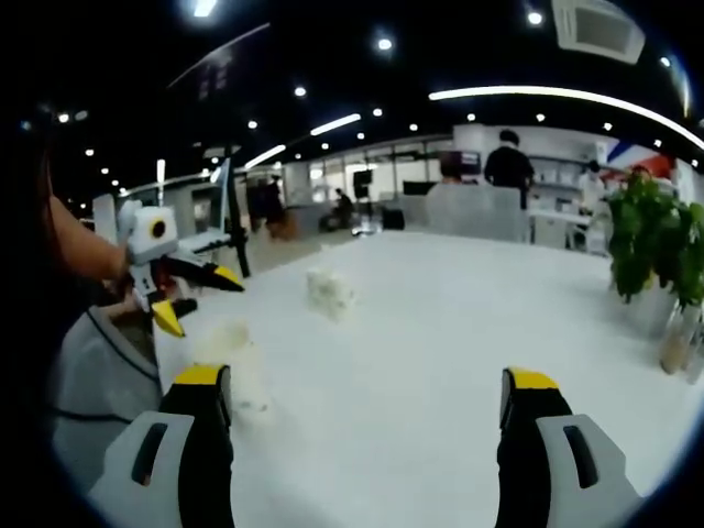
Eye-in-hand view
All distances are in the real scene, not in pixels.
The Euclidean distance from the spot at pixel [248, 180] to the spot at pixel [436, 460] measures 254 in.
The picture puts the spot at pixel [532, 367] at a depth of 9 in.
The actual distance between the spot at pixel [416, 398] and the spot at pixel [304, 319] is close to 11 in.
